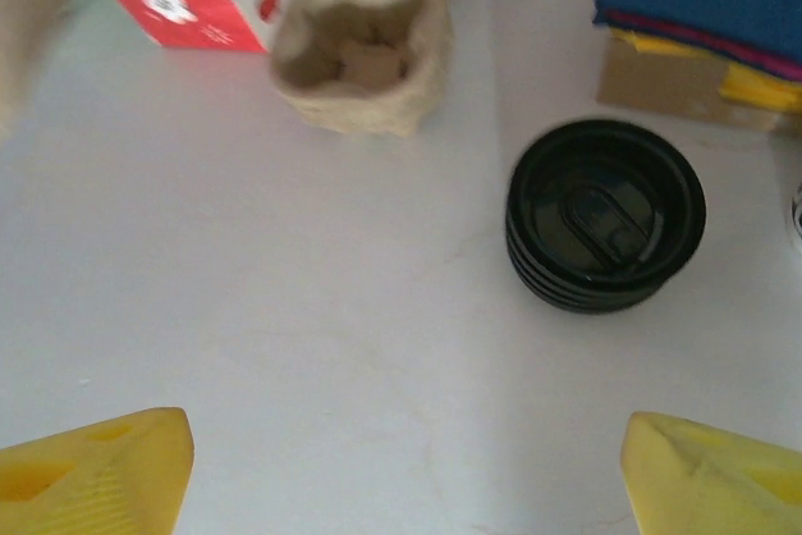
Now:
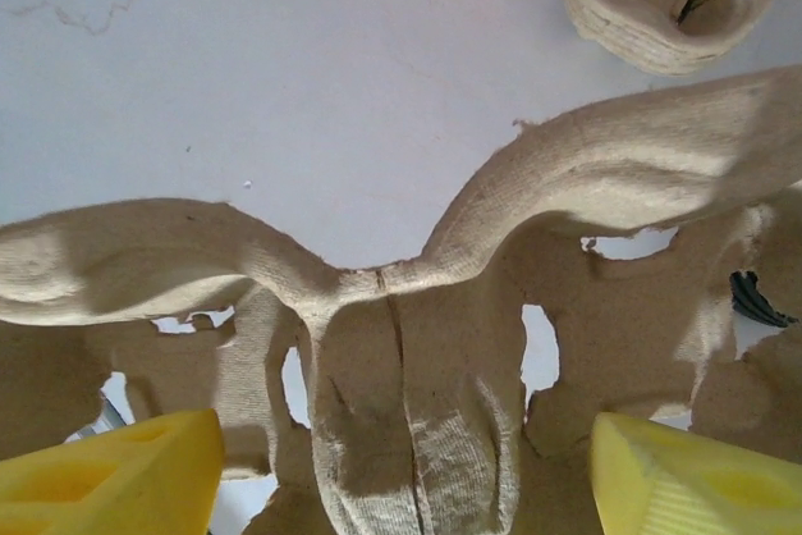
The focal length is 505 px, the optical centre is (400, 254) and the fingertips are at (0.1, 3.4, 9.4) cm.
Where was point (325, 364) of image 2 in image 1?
out of view
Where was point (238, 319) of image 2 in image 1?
out of view
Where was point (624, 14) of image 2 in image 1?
[320, 99]
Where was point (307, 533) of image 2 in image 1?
out of view
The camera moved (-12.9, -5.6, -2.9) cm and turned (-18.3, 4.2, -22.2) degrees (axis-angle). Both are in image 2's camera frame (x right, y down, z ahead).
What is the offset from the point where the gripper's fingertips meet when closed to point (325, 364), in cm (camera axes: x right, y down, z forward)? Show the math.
Match in image 1: out of view, so can't triangulate
Depth ≈ 9.1 cm
Right of the camera = (x − centre x) × depth / focal length = (325 − 400) × 9.1 / 505 = -1.4 cm
Down from the camera = (y − centre y) × depth / focal length = (364 − 254) × 9.1 / 505 = 2.0 cm
From the fingertips = (right, down, depth) − fingertips = (-1.4, 2.0, 9.1) − (0.1, 3.4, 9.4) = (-1.5, -1.4, -0.3) cm
Between the fingers? maybe
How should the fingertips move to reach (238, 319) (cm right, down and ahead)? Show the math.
Match in image 1: out of view, so can't triangulate
Depth ≈ 12.1 cm
Right of the camera = (x − centre x) × depth / focal length = (238 − 400) × 12.1 / 505 = -3.9 cm
Down from the camera = (y − centre y) × depth / focal length = (319 − 254) × 12.1 / 505 = 1.6 cm
From the fingertips = (right, down, depth) − fingertips = (-3.9, 1.6, 12.1) − (0.1, 3.4, 9.4) = (-4.0, -1.8, 2.7) cm
Between the fingers? no
